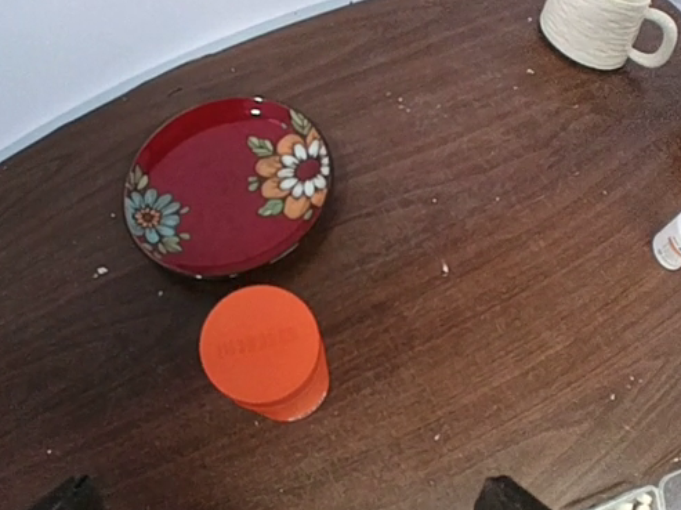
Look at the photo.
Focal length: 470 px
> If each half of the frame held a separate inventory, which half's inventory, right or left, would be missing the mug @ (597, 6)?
Left.
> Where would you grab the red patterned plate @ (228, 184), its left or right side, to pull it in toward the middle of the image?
Right.
